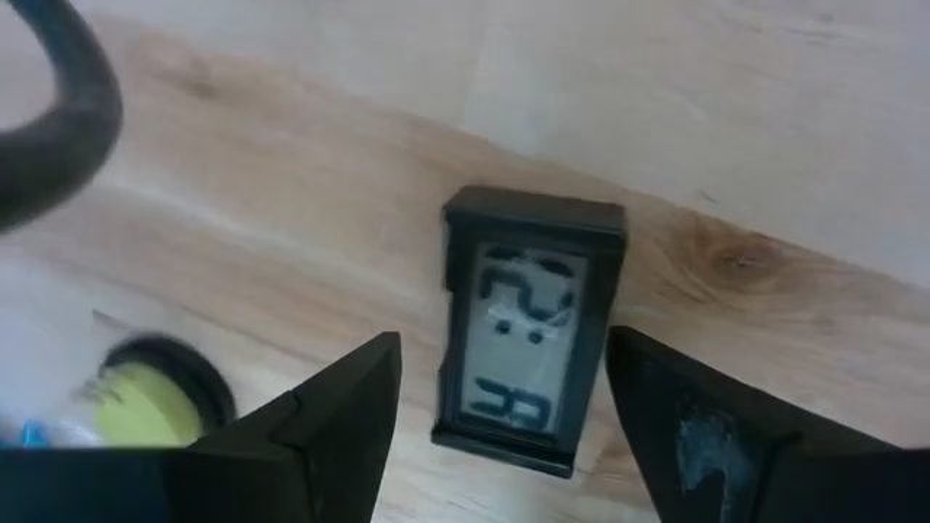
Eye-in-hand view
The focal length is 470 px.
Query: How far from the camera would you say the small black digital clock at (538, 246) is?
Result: about 3.4 inches
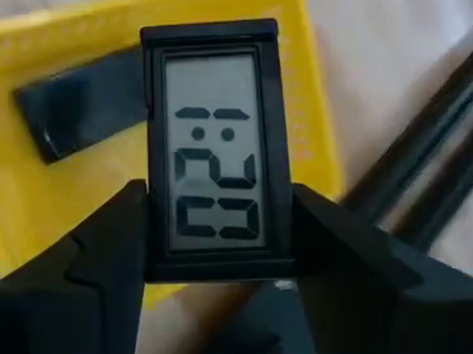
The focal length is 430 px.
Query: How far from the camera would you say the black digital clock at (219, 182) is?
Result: about 3.7 inches
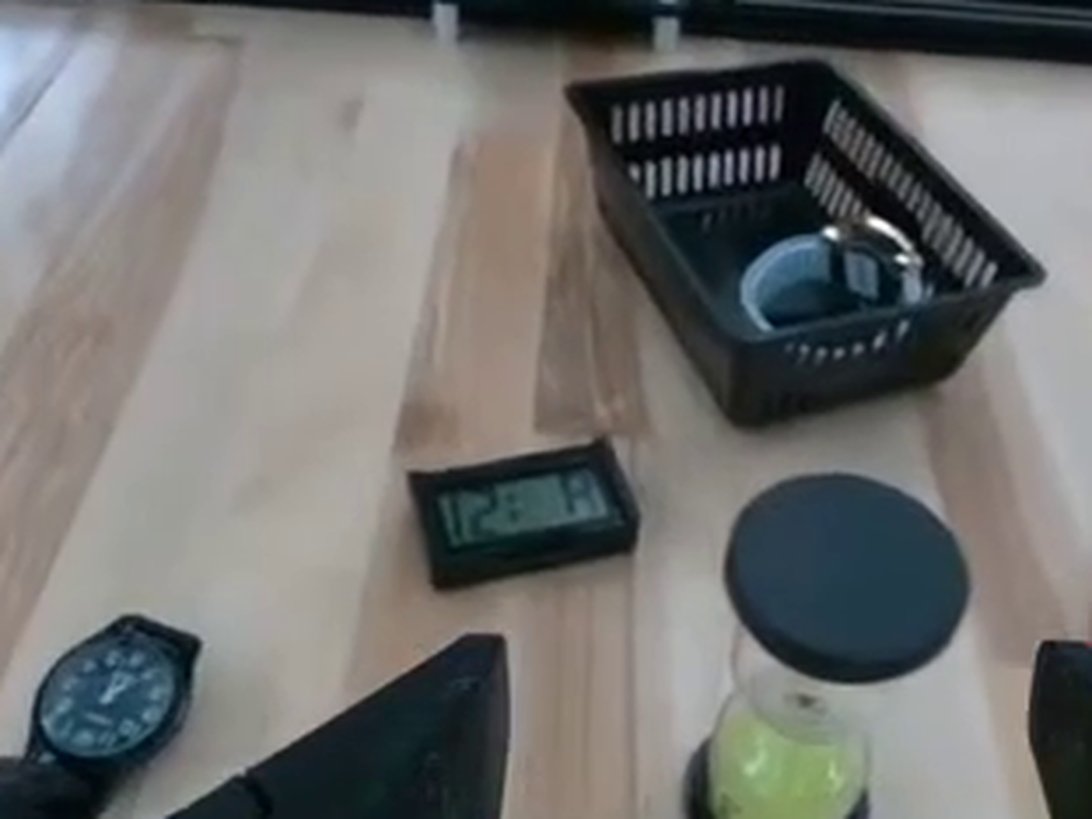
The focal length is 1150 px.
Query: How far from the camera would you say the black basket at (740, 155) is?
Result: about 18.2 inches
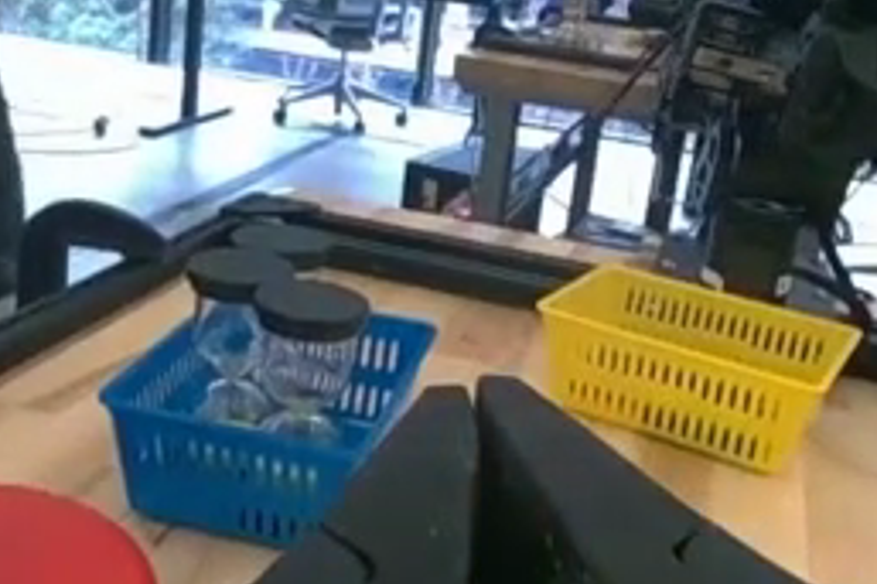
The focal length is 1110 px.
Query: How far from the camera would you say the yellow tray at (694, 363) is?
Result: about 22.0 inches
